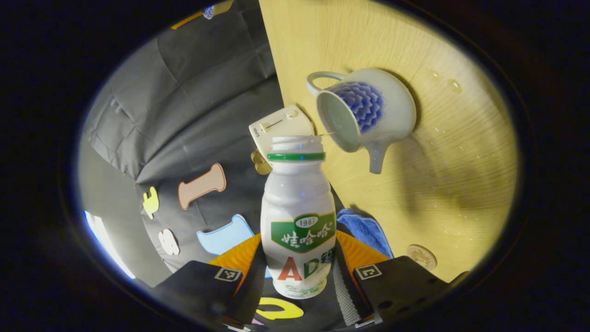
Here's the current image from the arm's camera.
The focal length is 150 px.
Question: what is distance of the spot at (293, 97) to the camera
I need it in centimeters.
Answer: 39.7 centimeters.

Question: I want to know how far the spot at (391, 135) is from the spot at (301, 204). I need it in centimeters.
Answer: 9.8 centimeters.

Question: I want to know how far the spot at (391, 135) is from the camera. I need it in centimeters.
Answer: 10.2 centimeters.

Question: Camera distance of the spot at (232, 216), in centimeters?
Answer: 53.1 centimeters.

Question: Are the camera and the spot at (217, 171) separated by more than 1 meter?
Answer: No.

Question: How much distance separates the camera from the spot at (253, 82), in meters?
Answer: 0.518 meters.

